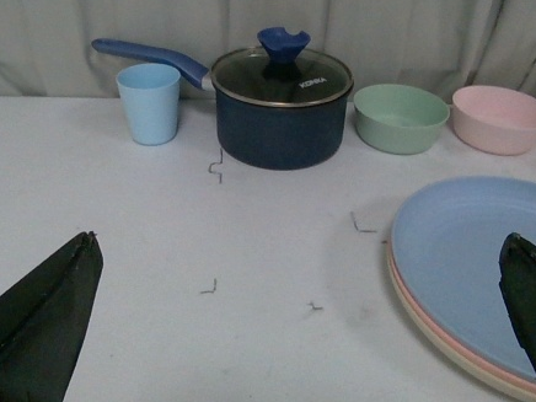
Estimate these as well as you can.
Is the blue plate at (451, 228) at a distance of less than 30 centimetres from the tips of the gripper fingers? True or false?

false

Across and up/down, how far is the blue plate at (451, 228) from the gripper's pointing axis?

18.8 centimetres to the right, 24.1 centimetres down

